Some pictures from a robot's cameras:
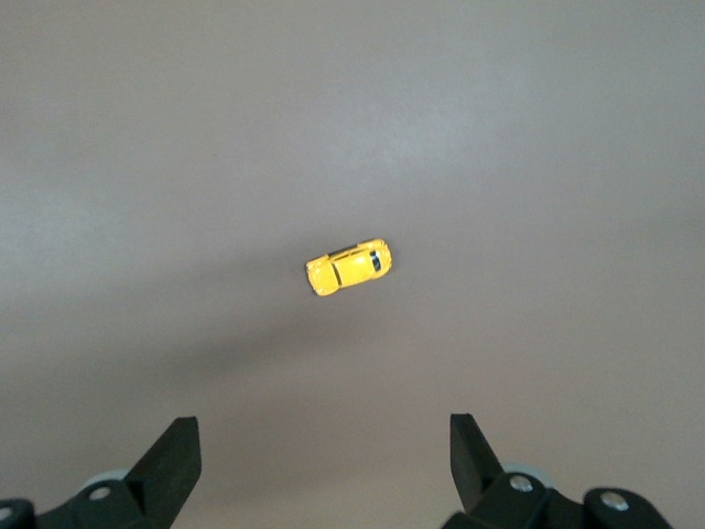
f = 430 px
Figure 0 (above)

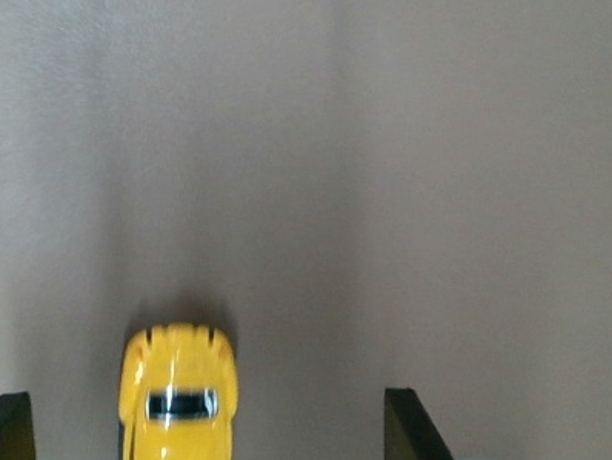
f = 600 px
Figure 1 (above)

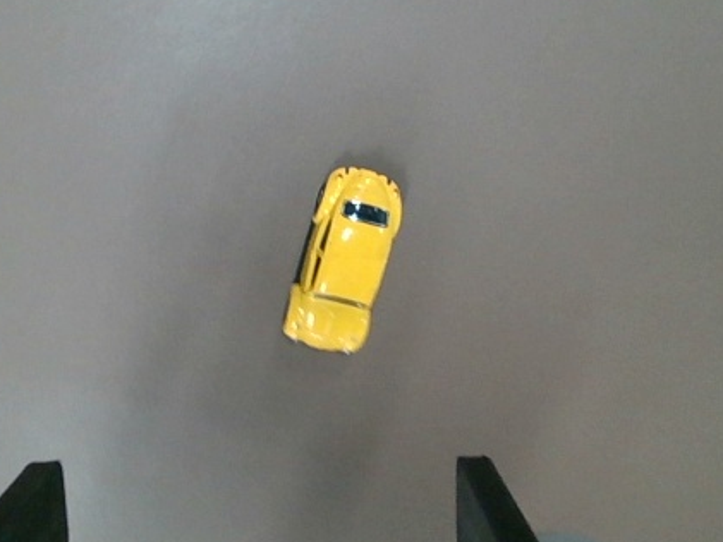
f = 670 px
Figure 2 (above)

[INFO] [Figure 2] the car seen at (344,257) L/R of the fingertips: right
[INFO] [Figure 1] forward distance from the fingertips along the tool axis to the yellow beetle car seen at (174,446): 3.0 cm
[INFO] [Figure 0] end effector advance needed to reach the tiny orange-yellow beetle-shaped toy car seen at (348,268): 36.7 cm
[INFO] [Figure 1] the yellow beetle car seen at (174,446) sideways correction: 1.4 cm left
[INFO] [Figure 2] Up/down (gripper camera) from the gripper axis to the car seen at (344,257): up
